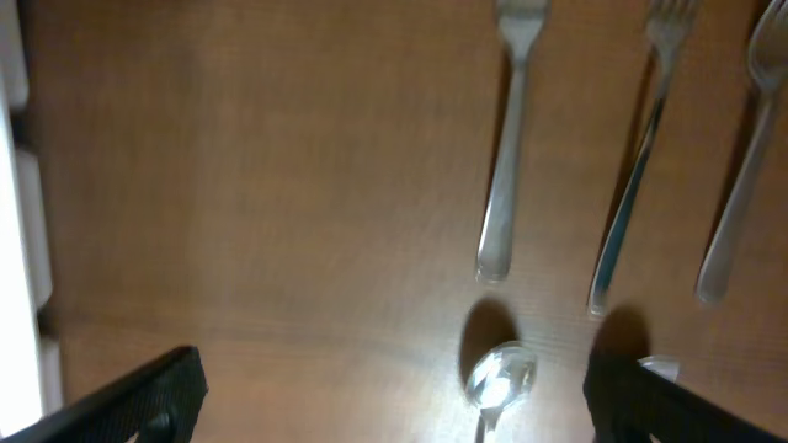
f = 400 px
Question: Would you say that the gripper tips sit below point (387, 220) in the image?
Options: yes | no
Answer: yes

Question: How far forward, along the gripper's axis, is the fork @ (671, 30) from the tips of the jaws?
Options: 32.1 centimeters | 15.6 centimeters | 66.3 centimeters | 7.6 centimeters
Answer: 15.6 centimeters

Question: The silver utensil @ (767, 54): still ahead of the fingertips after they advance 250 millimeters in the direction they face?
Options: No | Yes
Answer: No

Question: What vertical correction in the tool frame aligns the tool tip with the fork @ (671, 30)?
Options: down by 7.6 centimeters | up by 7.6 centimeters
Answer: up by 7.6 centimeters

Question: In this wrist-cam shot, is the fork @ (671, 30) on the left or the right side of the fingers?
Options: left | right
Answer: right

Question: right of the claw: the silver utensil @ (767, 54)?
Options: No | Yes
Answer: Yes

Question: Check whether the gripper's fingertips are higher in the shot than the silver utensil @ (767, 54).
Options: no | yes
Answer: no

